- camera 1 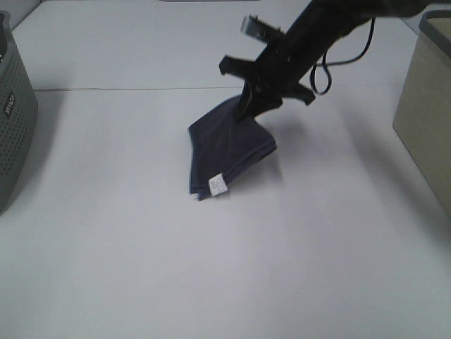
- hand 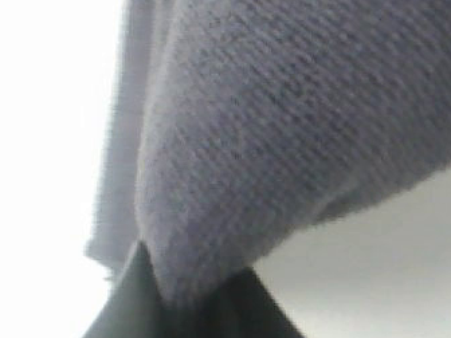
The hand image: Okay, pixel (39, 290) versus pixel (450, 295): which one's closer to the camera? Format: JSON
{"answer": "pixel (450, 295)"}
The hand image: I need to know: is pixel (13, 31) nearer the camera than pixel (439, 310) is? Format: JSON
{"answer": false}
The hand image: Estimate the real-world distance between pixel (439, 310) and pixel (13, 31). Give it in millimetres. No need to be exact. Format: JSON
{"answer_mm": 184}
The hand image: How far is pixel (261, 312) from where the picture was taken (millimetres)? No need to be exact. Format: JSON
{"answer_mm": 92}
